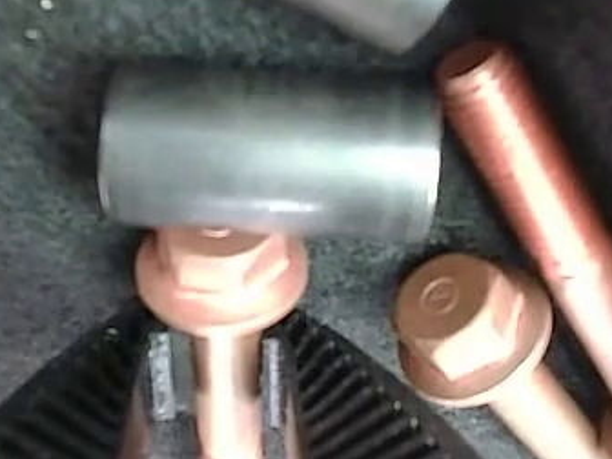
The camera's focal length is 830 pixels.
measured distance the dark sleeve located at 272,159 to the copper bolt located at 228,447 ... 5.5 centimeters
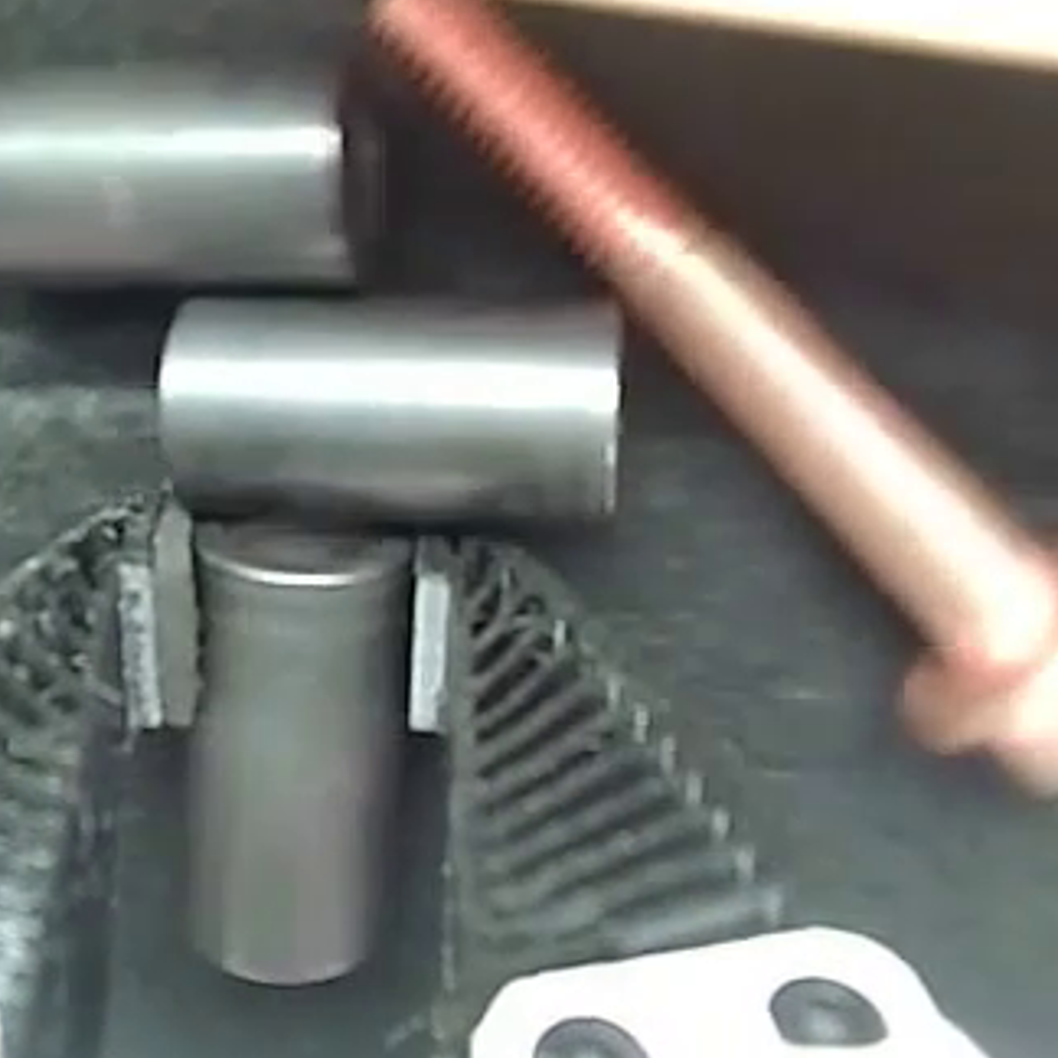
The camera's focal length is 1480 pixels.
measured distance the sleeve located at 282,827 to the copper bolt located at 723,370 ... 5.1 centimeters
